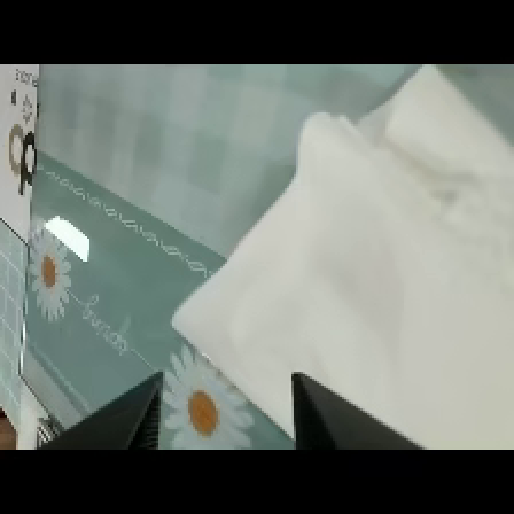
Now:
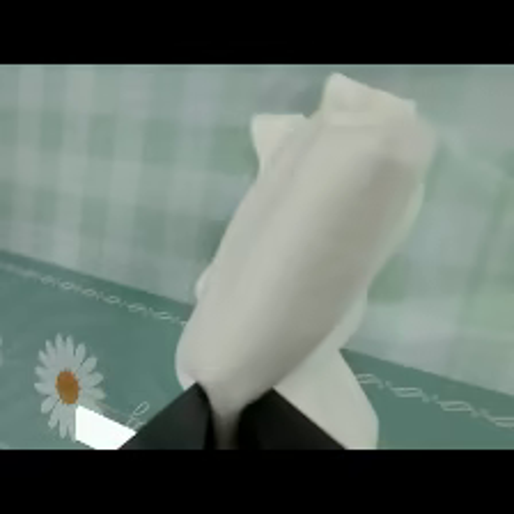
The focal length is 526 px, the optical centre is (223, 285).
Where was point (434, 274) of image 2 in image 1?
out of view
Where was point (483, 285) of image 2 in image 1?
out of view
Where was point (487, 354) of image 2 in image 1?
out of view
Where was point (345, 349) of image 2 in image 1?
out of view
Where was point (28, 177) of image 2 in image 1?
[175, 120]
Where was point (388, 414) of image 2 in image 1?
out of view
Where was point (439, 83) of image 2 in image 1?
out of view
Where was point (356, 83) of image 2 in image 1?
out of view
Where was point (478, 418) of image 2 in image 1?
out of view
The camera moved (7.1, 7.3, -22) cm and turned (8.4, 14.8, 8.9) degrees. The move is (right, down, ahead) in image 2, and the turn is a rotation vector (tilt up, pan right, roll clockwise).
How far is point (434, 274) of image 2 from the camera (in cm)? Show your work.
Same point in image 1: out of view, so can't triangulate
Depth by eye ≈ 37.3 cm
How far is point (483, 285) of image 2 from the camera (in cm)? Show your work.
Same point in image 1: out of view, so can't triangulate
Depth by eye ≈ 35.7 cm
